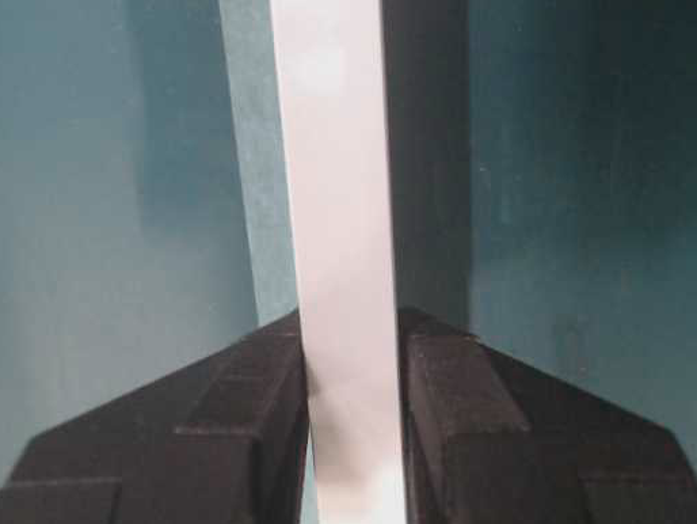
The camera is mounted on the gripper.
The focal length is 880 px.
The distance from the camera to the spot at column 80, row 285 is 17.9 centimetres.
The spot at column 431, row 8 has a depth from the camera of 15.7 centimetres.
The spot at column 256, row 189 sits 17.0 centimetres from the camera.
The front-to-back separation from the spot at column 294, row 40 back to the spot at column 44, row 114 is 4.8 centimetres.
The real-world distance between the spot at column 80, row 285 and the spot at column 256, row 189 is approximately 4.2 centimetres.
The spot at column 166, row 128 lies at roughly 16.7 centimetres from the camera.
